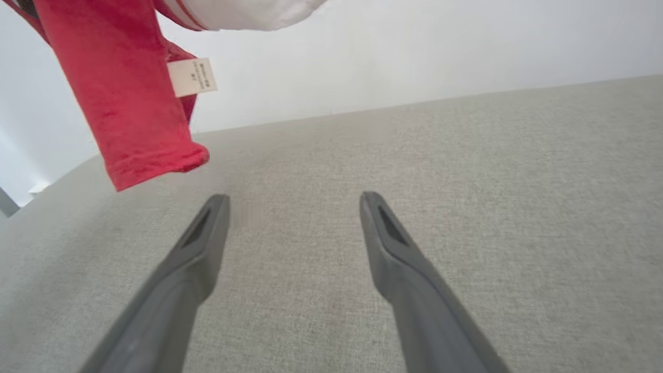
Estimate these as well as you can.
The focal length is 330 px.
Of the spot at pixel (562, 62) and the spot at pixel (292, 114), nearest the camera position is the spot at pixel (562, 62).
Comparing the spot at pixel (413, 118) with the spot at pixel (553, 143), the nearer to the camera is the spot at pixel (553, 143).
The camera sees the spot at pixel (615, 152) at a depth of 26cm.
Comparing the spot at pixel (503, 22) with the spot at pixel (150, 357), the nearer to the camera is the spot at pixel (150, 357).
